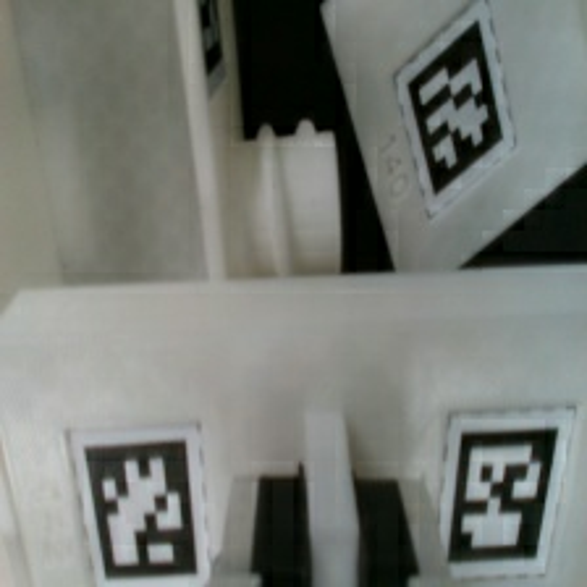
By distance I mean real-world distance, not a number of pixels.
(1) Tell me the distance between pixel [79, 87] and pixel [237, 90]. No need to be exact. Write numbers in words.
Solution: Four centimetres.
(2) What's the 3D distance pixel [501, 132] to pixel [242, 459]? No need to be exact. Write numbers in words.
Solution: Ten centimetres.
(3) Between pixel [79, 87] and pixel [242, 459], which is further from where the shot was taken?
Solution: Pixel [79, 87].
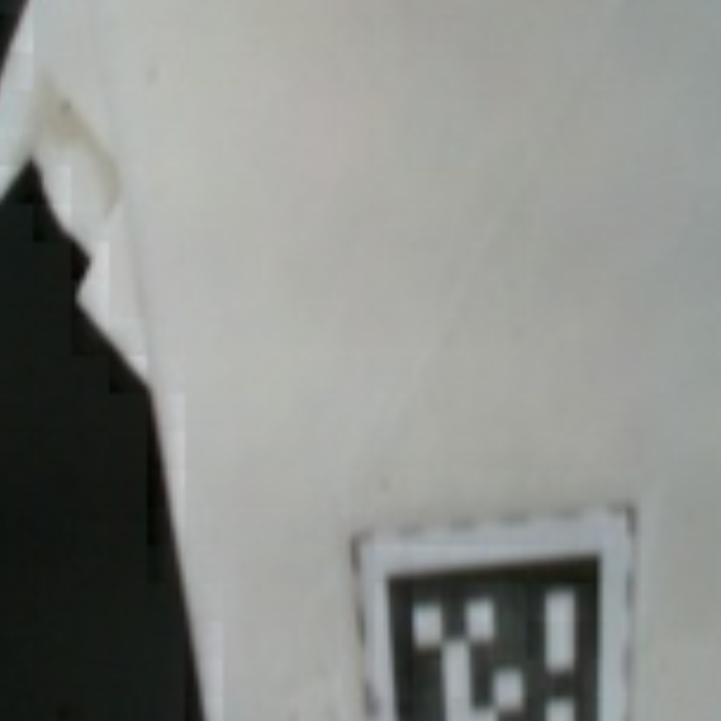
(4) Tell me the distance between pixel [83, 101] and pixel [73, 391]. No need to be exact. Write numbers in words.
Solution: Eighteen centimetres.
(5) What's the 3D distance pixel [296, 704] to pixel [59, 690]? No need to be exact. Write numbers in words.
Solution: Twenty-six centimetres.
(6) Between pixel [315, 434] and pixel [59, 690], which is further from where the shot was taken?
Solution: Pixel [59, 690].
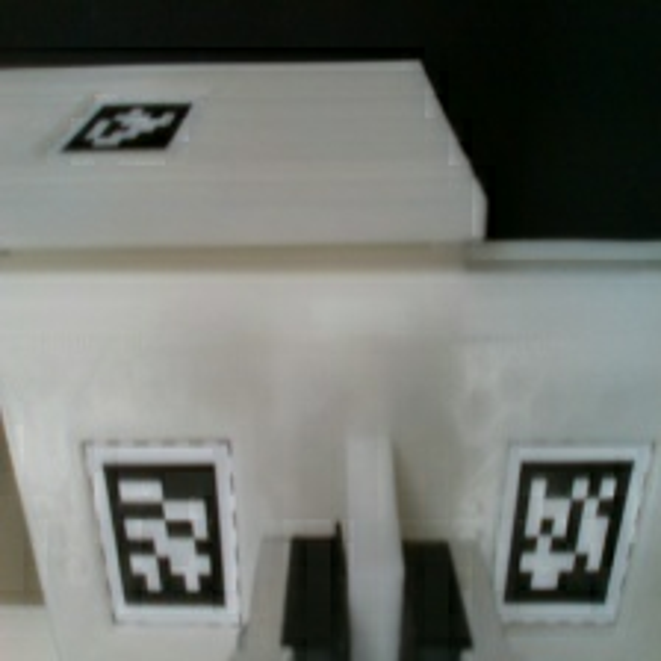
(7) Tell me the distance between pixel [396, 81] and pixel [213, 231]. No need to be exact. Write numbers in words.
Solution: Six centimetres.
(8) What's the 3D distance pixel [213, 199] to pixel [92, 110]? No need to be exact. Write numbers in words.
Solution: Four centimetres.
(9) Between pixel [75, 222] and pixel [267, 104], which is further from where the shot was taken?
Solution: Pixel [267, 104].
